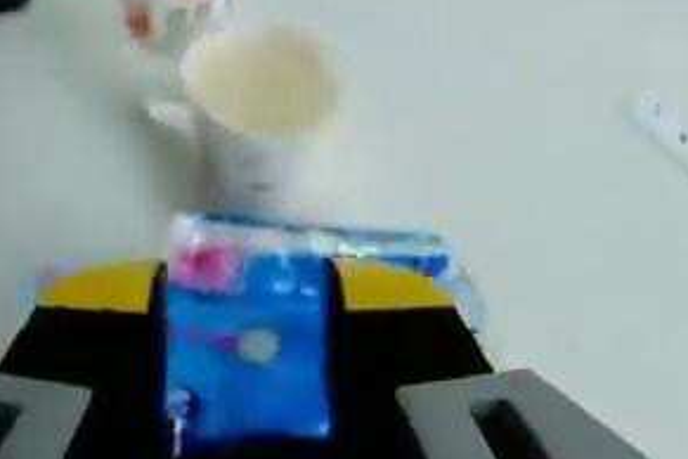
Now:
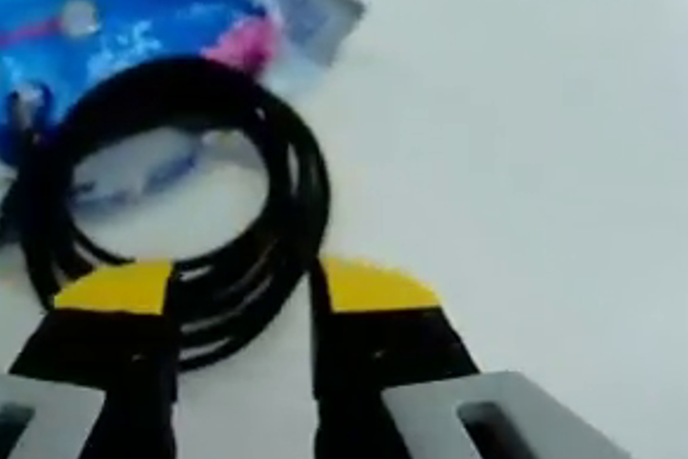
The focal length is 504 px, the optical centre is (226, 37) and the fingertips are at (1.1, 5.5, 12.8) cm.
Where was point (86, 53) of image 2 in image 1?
[253, 383]
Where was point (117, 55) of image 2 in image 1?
[281, 404]
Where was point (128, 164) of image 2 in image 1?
out of view
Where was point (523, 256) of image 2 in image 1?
out of view
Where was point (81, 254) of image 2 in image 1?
out of view
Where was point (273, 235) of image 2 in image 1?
out of view
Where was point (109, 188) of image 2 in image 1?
out of view
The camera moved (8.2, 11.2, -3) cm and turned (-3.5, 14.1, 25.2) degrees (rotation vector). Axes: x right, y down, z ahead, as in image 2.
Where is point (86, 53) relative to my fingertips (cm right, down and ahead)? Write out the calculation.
Same point in image 1: (253, 383)
Lens distortion: too large to triangulate
Depth ≈ 20.5 cm
Right of the camera = (x - centre x) × depth / focal length = (86 - 226) × 20.5 / 504 = -5.7 cm
Down from the camera = (y - centre y) × depth / focal length = (53 - 37) × 20.5 / 504 = 0.7 cm
From the fingertips = (right, down, depth) - fingertips = (-5.7, 0.7, 20.5) - (1.1, 5.5, 12.8) = (-6.8, -4.8, 7.7) cm
Between the fingers? no
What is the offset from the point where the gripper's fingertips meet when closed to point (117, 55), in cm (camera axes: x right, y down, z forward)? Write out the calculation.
Same point in image 1: (281, 404)
Lens distortion: too large to triangulate
Depth ≈ 20.4 cm
Right of the camera = (x - centre x) × depth / focal length = (117 - 226) × 20.4 / 504 = -4.4 cm
Down from the camera = (y - centre y) × depth / focal length = (55 - 37) × 20.4 / 504 = 0.7 cm
From the fingertips = (right, down, depth) - fingertips = (-4.4, 0.7, 20.4) - (1.1, 5.5, 12.8) = (-5.5, -4.8, 7.6) cm
Between the fingers? no
